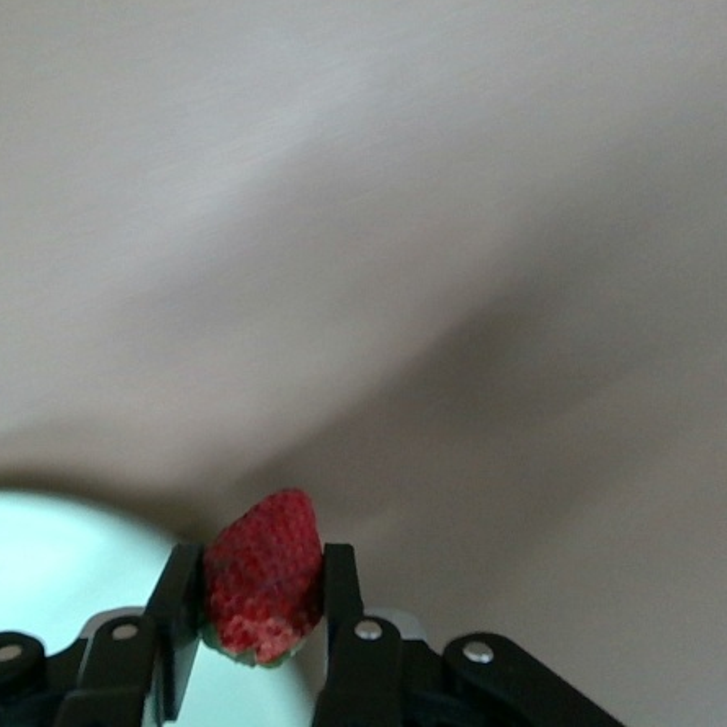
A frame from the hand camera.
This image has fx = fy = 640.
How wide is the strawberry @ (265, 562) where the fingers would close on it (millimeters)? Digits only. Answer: 26
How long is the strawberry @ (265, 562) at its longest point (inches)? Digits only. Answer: 1.5
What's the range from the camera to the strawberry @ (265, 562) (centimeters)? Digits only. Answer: 14.3
